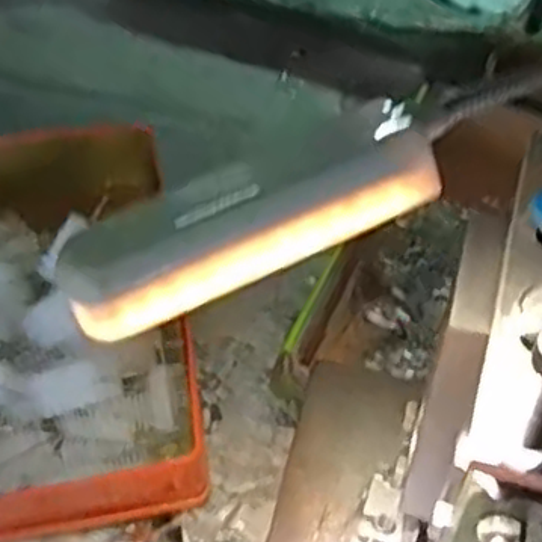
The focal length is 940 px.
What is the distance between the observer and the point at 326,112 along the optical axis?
0.738 meters

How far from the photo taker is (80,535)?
53.7 cm

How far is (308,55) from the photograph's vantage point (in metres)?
0.754

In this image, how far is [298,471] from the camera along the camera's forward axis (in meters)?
0.485

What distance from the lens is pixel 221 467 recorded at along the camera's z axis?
0.558 metres

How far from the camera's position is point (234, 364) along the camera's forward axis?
1.960 ft

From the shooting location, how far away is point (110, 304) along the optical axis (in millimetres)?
194

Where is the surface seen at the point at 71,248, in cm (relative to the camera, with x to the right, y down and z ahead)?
(-11.5, -1.2, 55.1)

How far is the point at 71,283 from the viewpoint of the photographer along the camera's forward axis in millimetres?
548

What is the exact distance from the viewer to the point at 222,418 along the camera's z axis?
1.900 feet
